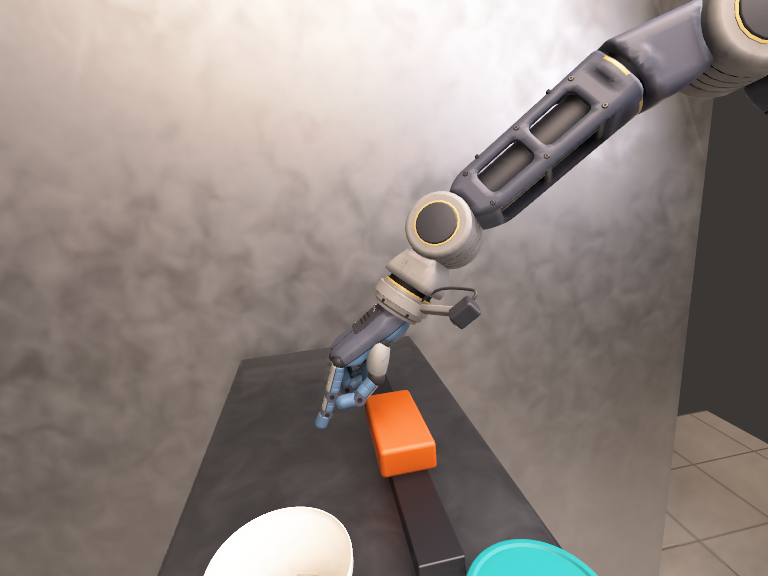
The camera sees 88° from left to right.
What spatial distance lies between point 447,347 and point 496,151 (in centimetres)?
55.3

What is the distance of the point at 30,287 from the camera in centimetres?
70.3

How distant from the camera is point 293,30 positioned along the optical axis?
0.688 metres

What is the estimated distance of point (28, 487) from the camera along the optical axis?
78.2 cm

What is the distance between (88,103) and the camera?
2.157 ft

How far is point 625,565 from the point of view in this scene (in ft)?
3.753

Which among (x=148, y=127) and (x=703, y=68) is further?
(x=148, y=127)

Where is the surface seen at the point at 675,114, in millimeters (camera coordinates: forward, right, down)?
(854, 621, -369)

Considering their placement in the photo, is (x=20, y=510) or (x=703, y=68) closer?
(x=703, y=68)

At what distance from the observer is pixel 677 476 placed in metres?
1.601

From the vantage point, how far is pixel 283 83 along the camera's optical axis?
2.307ft

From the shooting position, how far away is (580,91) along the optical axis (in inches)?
14.65

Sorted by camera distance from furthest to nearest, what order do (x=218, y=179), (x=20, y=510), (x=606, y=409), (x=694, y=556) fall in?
(x=694, y=556)
(x=606, y=409)
(x=20, y=510)
(x=218, y=179)

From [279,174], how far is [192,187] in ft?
0.504

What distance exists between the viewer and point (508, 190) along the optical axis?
0.386m

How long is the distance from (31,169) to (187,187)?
240 mm

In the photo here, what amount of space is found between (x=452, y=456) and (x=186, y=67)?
727 millimetres

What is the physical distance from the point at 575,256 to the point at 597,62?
23.00 inches

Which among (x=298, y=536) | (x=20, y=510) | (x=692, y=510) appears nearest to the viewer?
(x=298, y=536)

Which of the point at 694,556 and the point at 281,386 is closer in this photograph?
the point at 281,386

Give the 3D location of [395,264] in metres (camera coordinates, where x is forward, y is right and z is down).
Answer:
(0.421, 0.012, -0.025)

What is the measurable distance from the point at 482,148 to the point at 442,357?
1.455ft

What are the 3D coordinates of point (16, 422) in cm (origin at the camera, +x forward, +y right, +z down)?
(75.0, -68.7, 25.2)
